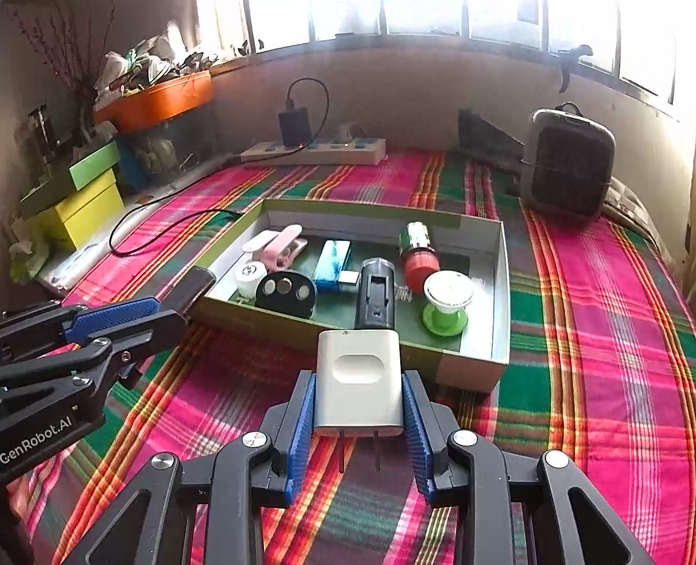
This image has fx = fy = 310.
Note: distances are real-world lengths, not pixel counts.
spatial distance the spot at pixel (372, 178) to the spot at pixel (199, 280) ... 32.8 centimetres
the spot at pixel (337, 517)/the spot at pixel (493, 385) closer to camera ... the spot at pixel (337, 517)
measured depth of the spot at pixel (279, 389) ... 18.6 centimetres
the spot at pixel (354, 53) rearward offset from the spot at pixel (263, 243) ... 17.7 centimetres
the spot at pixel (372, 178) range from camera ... 42.2 centimetres
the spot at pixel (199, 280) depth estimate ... 15.2 centimetres
